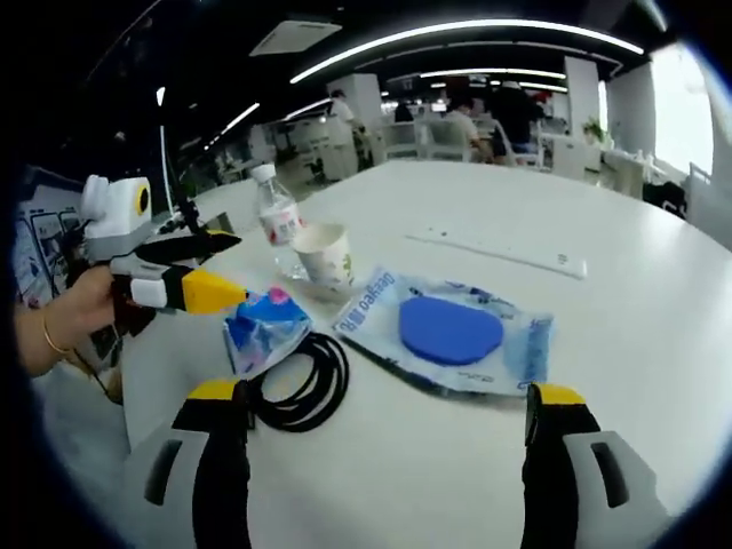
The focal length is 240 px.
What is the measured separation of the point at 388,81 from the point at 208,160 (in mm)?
4199

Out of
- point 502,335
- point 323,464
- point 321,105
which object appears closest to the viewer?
point 323,464

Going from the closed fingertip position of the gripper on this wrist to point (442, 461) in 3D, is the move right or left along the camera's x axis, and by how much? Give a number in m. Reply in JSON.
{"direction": "right", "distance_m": 0.033}

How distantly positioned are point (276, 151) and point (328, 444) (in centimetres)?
583.6

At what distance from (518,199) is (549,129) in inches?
201.38

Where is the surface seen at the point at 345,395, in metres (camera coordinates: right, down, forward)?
(-0.031, 0.104, 0.197)

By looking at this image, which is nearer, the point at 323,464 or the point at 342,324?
the point at 323,464

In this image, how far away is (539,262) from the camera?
291 millimetres

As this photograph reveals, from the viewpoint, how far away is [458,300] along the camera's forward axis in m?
0.261

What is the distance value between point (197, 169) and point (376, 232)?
5855mm

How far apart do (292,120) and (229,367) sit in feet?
19.158

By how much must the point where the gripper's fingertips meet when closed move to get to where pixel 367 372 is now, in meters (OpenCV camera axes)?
(-0.024, 0.032, 0.087)

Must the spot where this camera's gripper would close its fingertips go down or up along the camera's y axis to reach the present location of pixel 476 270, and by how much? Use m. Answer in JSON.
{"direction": "up", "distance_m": 0.066}

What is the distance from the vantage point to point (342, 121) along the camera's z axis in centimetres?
286.8

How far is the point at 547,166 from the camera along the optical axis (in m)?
2.041

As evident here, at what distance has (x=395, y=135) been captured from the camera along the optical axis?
2568 mm

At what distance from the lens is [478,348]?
7.81 inches

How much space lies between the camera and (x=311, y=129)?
457.8cm

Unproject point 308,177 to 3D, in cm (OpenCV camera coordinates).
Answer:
(-152.0, -210.3, 461.1)

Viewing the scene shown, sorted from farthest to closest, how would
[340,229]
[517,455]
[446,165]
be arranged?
[446,165] > [340,229] > [517,455]

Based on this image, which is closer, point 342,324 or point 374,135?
point 342,324

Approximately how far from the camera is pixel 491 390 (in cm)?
15.8

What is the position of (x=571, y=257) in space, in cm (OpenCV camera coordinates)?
(28.8, -3.1, 28.3)

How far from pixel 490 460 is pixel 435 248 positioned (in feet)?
0.965

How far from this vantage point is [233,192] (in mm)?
1647

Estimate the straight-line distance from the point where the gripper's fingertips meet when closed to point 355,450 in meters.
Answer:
0.089

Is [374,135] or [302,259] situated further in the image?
[374,135]
